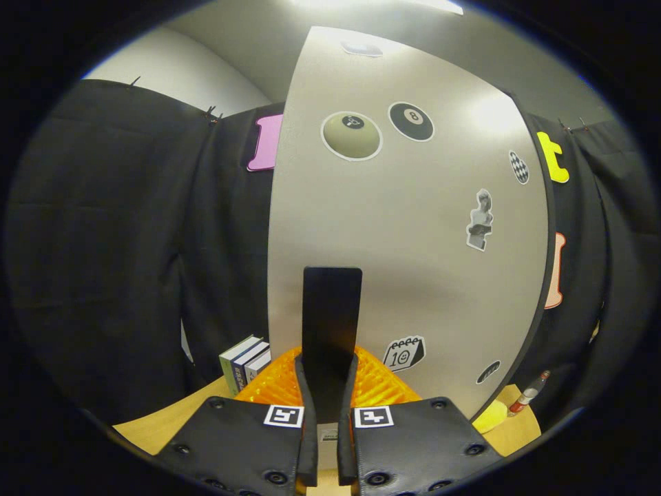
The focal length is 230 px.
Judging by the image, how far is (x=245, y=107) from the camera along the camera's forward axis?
4.931 feet

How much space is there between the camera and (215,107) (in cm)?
97.8

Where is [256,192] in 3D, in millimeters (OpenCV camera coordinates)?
(-278, -241, 796)

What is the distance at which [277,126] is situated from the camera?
807 millimetres

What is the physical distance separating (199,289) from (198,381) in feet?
1.931

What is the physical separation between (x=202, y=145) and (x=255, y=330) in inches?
40.42

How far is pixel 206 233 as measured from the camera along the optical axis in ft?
2.713

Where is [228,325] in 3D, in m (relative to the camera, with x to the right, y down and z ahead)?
(-0.409, 0.351, 0.790)

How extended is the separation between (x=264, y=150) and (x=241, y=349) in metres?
0.819

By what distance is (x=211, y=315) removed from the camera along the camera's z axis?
806 millimetres

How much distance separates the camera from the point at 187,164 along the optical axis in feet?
2.740

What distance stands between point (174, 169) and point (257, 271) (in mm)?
671

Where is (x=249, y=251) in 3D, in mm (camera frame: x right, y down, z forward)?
(-293, 14, 781)

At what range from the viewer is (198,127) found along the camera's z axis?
0.877m

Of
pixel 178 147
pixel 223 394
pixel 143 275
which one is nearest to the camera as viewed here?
pixel 223 394

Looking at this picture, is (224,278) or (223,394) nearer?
(223,394)

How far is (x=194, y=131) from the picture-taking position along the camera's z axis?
85.7cm

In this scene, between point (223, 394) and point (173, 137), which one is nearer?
point (223, 394)

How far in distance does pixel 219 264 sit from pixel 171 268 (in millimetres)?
230

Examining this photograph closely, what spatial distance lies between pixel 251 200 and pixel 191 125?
2.223 feet

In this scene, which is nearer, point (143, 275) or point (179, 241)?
point (143, 275)

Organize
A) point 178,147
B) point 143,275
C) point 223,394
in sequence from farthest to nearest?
point 178,147, point 143,275, point 223,394

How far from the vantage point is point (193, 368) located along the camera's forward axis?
81.9 centimetres
